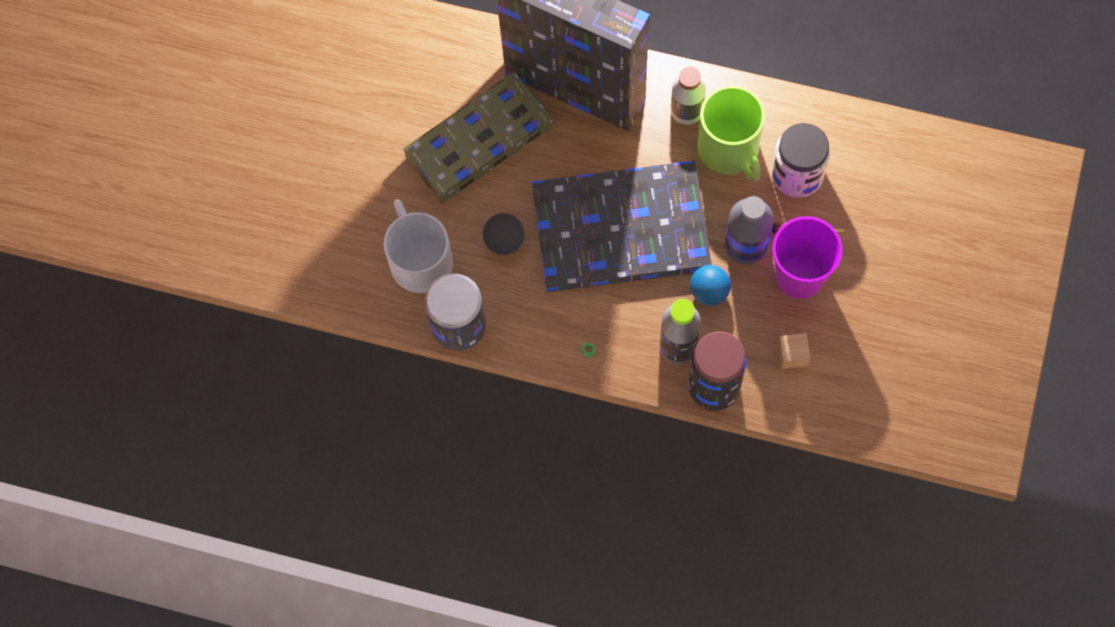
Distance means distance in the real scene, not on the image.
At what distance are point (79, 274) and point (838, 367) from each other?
1.406m

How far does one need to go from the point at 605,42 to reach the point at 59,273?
50.65 inches

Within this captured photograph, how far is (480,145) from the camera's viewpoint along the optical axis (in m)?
2.731

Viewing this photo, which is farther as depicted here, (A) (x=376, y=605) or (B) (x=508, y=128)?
(B) (x=508, y=128)

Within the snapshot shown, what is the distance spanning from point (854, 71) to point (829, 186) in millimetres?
797

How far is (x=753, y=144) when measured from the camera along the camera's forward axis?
105.38 inches

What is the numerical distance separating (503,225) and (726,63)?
37.58 inches

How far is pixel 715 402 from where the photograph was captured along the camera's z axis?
2.602 meters

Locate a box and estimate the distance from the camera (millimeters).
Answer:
(579, 53), 2609 millimeters

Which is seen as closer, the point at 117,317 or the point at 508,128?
the point at 508,128

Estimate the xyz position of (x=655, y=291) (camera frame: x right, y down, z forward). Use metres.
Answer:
(0.132, -0.030, 2.700)

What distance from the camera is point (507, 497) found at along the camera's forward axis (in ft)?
10.716

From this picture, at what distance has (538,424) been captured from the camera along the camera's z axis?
3303 millimetres

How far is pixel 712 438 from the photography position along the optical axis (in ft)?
10.788

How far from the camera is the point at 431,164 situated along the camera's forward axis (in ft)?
8.939

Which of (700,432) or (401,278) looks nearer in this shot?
(401,278)

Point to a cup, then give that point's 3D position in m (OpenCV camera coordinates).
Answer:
(805, 255), at (0.335, -0.078, 2.702)

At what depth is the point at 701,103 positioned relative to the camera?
272.4 centimetres

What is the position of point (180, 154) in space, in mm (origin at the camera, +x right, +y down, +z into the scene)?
(-523, -221, 2778)
